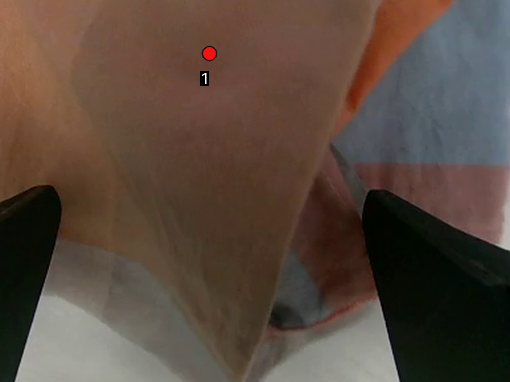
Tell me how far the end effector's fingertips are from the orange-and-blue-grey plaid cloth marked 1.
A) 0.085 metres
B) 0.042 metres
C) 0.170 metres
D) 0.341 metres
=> B) 0.042 metres
